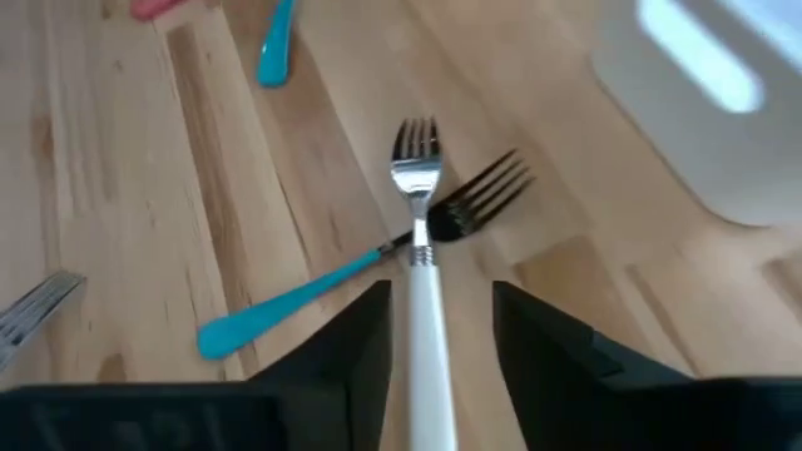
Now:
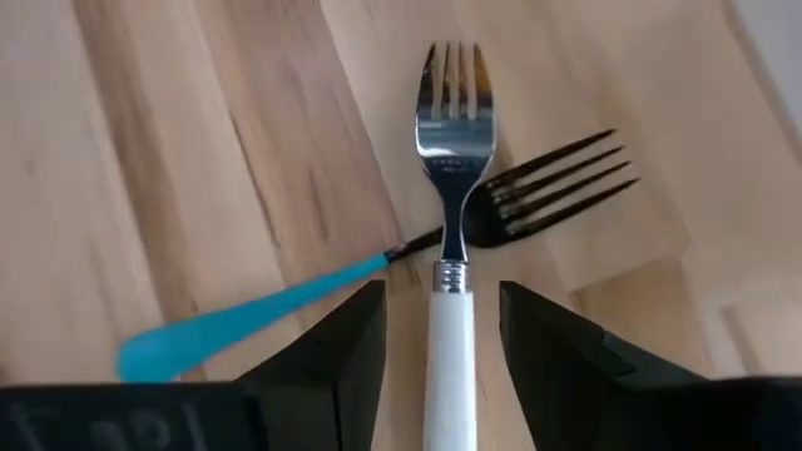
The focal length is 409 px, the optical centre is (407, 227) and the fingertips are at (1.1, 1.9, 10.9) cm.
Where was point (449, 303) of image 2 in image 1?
[420, 274]
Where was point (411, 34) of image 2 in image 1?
[388, 115]
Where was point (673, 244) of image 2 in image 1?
[580, 226]
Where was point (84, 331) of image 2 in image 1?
[175, 324]
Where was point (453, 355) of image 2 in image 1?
[426, 328]
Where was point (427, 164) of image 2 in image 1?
[400, 188]
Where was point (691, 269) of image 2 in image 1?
[597, 242]
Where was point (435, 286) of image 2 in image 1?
[411, 262]
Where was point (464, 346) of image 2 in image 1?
[434, 316]
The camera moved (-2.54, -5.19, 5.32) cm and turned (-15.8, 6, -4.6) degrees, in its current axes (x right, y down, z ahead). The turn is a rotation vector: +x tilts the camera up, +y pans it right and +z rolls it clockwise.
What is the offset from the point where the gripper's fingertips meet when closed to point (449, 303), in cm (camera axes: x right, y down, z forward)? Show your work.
Match in image 1: (420, 274)
Lens distortion: small
Corrected for the turn = (420, 274) rotated by (15.8, -6, 4.6) degrees = (378, 160)
Shift in y = 160 - 303 = -143 px
Pixels from centre = 160 - 227 = -67 px
Depth = (focal length · move down - pixels from centre · move ahead) / shift = (409 · (-5.19) - (-67) · 5.32) / (-143) = (-2122.71 - (-356.44)) / (-143) = -1766.27 / (-143) = 12.4 cm
Right of the camera = (x - centre x) · depth / focal length = (449 - 407) · 12.4 / 409 = 1.3 cm
Down from the camera = (y - centre y) · depth / focal length = (303 - 227) · 12.4 / 409 = 2.3 cm
From the fingertips = (right, down, depth) - fingertips = (1.3, 2.3, 12.4) - (1.1, 1.9, 10.9) = (0.2, 0.4, 1.5) cm
Would the fingertips close on that exact spot? maybe
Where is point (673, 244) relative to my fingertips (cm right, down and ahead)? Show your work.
Match in image 1: (580, 226)
Lens distortion: small
Corrected for the turn = (580, 226) rotated by (15.8, -6, 4.6) degrees = (540, 125)
Shift in x = 540 - 673 = -133 px
Pixels from centre = 540 - 407 = 133 px
Depth = (focal length · move right - pixels from centre · move ahead) / shift = (409 · (-2.54) - 133 · 5.32) / (-133) = (-1038.86 - 707.56) / (-133) = -1746.42 / (-133) = 13.1 cm
Right of the camera = (x - centre x) · depth / focal length = (673 - 407) · 13.1 / 409 = 8.5 cm
Down from the camera = (y - centre y) · depth / focal length = (244 - 227) · 13.1 / 409 = 0.5 cm
From the fingertips = (right, down, depth) - fingertips = (8.5, 0.5, 13.1) - (1.1, 1.9, 10.9) = (7.4, -1.4, 2.2) cm
Would the fingertips close on that exact spot? no
